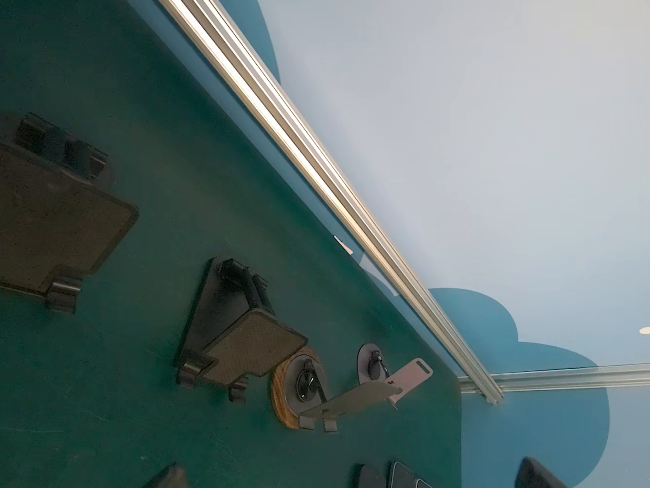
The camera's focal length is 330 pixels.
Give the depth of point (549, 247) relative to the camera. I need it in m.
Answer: 0.466 meters
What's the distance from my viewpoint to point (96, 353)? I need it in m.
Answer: 0.254 meters
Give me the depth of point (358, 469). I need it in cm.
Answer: 43.2 centimeters
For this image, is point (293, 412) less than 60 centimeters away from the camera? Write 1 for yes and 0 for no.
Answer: 1
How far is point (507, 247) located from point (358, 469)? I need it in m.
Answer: 0.381 meters
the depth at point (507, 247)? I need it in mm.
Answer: 486 millimeters
